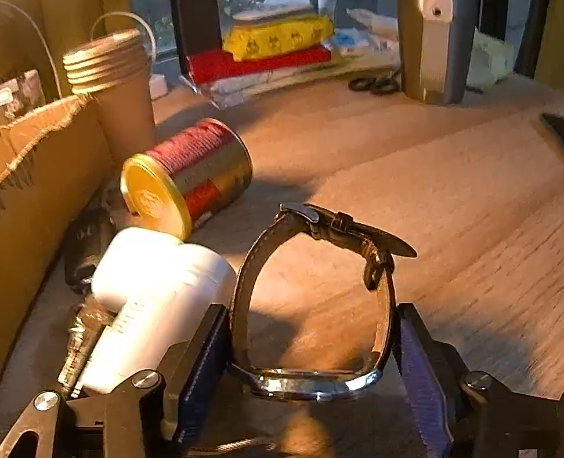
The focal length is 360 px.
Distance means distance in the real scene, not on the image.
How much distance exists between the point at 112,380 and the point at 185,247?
0.069m

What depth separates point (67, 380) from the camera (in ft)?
0.445

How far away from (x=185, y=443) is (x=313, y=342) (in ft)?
0.304

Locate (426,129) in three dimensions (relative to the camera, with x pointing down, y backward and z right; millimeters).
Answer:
(-89, -293, 128)

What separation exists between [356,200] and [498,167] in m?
0.122

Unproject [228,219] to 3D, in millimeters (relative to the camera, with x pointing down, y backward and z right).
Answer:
(-6, -226, -34)

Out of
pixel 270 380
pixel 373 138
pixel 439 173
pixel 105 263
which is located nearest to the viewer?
pixel 270 380

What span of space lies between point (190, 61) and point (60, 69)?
0.611 ft

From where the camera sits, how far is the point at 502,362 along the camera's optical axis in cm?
12.7

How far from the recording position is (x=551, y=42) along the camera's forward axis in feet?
2.227

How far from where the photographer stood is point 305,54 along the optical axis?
0.417 m

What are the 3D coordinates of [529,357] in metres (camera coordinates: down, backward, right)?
(0.059, -0.125, 0.109)

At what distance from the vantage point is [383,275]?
11.8cm

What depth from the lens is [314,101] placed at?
363mm

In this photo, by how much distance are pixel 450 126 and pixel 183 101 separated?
31.5cm

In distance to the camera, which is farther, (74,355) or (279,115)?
(279,115)

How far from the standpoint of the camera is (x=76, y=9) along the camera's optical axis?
35.2cm

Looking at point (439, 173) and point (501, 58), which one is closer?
point (439, 173)

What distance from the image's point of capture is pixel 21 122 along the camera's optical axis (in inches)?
9.83

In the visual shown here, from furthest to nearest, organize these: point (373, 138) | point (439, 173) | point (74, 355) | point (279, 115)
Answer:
point (279, 115), point (373, 138), point (439, 173), point (74, 355)

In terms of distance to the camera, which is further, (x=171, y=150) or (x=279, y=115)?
(x=279, y=115)

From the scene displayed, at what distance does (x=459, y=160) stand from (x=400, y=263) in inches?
4.90

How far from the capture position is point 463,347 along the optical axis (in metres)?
0.137
